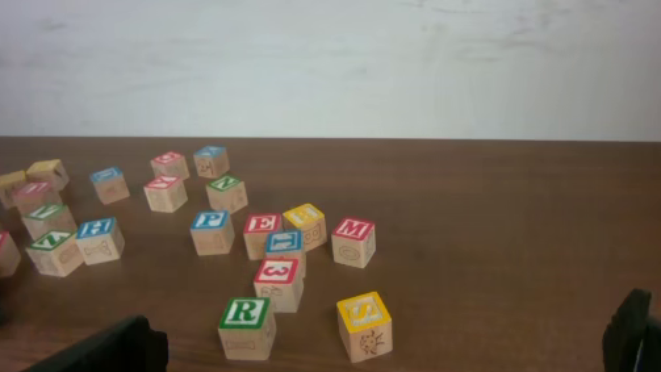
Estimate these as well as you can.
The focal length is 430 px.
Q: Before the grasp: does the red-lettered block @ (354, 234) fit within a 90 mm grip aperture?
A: yep
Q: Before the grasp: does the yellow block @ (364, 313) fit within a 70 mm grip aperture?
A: yep
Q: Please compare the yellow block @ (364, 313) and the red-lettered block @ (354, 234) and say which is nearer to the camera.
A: yellow block
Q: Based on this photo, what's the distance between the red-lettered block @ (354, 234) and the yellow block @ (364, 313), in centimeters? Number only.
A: 9.4
